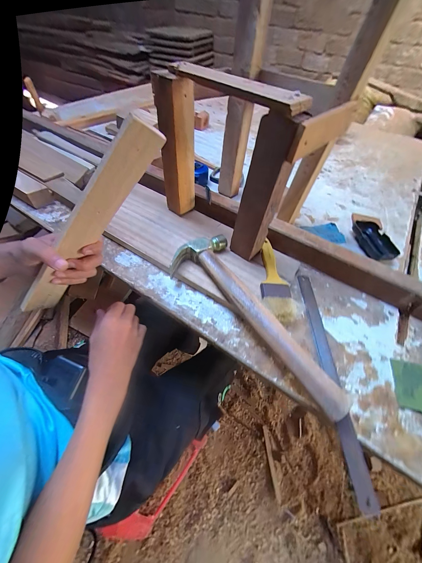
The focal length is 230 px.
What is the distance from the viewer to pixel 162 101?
349 millimetres

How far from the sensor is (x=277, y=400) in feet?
3.16

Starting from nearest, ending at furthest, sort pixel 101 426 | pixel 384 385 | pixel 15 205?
1. pixel 101 426
2. pixel 384 385
3. pixel 15 205

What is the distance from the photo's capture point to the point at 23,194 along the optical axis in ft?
1.62

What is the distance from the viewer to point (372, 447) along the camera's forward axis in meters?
0.26

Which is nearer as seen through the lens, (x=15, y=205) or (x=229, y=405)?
(x=15, y=205)

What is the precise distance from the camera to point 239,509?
76.8cm

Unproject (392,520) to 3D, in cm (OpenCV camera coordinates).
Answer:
(60.0, 79.2, 75.4)

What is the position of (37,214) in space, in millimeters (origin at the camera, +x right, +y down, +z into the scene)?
(-372, -145, 489)

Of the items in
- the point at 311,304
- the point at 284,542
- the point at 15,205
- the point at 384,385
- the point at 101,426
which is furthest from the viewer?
the point at 284,542

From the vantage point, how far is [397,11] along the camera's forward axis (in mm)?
1183

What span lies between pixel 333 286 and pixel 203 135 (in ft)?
2.28

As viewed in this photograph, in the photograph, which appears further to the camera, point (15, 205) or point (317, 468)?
point (317, 468)

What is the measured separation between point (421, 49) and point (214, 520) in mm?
2359

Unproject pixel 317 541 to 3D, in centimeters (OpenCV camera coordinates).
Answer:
(34.2, 83.6, 73.4)

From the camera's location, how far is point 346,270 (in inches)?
15.62

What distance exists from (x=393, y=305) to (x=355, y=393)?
186 mm

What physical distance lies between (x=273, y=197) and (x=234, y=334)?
201 mm

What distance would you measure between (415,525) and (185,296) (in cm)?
111.6

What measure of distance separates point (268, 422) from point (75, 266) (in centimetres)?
95.5

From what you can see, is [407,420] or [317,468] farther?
[317,468]

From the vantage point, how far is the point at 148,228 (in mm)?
453

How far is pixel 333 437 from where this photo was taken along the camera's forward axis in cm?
89.2
